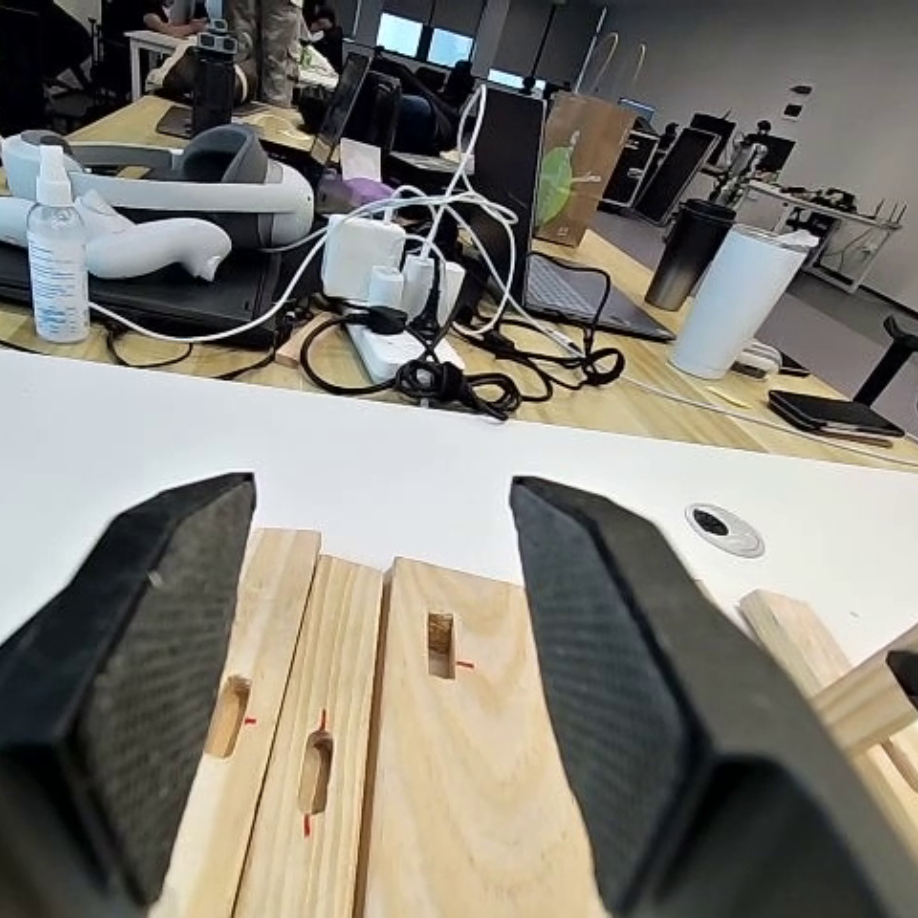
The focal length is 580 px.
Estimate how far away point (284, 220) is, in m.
0.620
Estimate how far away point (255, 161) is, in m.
0.588
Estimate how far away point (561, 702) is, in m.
0.080
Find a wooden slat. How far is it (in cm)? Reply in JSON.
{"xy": [301, 869], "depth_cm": 18.3}
